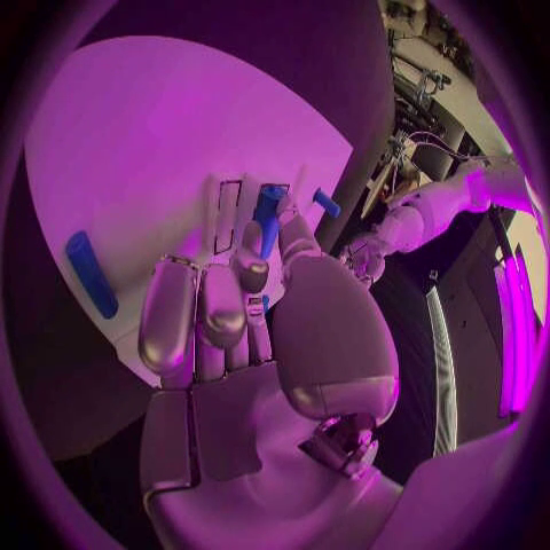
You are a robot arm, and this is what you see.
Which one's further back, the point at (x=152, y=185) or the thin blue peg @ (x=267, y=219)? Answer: the thin blue peg @ (x=267, y=219)
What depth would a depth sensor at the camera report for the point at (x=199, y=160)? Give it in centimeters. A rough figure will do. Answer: around 9 cm
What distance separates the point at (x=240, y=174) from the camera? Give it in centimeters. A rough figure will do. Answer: around 12 cm
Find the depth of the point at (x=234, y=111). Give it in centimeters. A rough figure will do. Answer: around 8 cm
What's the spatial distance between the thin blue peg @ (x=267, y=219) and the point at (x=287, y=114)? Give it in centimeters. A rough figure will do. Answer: around 8 cm
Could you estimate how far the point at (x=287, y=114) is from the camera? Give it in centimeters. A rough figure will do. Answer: around 11 cm
